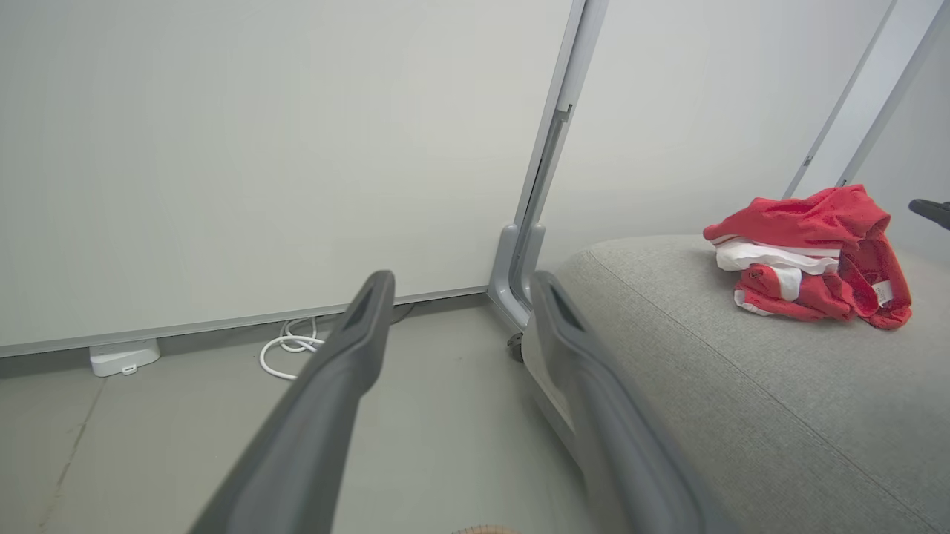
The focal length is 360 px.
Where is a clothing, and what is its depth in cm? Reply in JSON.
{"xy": [806, 245], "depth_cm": 38.7}
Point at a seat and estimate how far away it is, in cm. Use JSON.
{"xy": [799, 405], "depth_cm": 30.4}
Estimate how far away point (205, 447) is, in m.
0.506
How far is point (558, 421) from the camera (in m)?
0.547
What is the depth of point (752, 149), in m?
1.044
